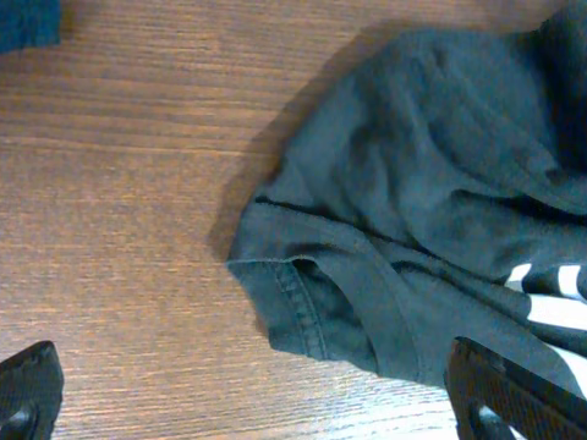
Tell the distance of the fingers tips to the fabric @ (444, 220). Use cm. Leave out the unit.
14.7
